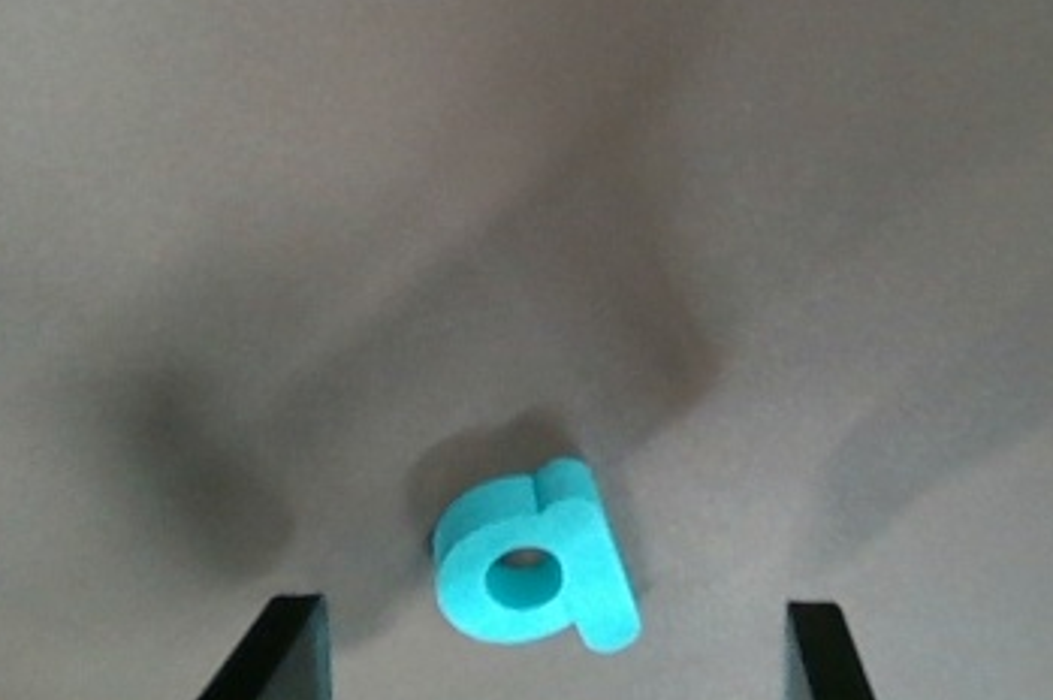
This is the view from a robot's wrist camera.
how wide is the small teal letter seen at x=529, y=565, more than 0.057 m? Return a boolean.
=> False
